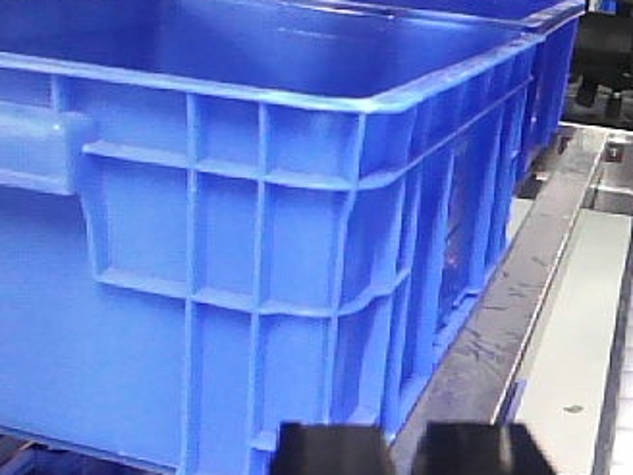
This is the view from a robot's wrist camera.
### From the camera, how far is point [373, 331] in m?
About 0.382 metres

### Is the big blue bin seen at [149, 186] at less than 0.2 metres from the camera? True or false?
False

### Is point [471, 404] less than 0.3 metres away from where the picture was taken? True or false?
False

### How far does the camera sit from point [350, 286] in m?
About 0.352 metres

